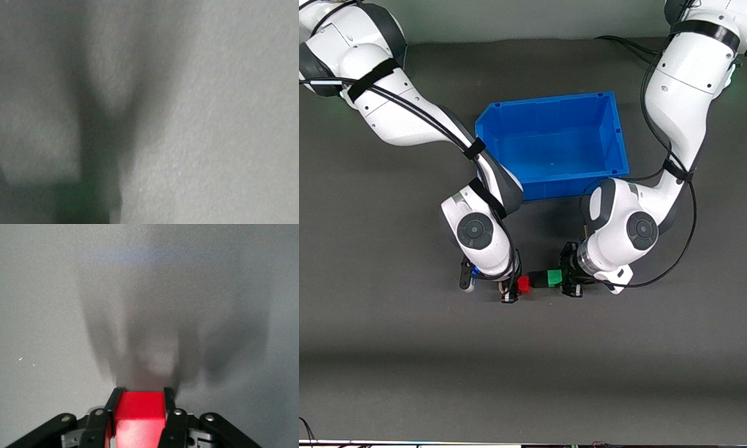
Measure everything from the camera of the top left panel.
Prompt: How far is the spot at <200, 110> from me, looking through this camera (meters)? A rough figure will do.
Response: 0.15

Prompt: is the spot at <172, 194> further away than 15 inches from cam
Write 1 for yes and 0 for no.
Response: 0

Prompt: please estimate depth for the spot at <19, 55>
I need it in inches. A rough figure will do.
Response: 5

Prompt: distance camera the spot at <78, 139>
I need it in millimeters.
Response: 146

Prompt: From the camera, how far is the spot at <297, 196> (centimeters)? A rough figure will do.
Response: 18

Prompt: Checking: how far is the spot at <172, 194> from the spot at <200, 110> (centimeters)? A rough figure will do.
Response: 4

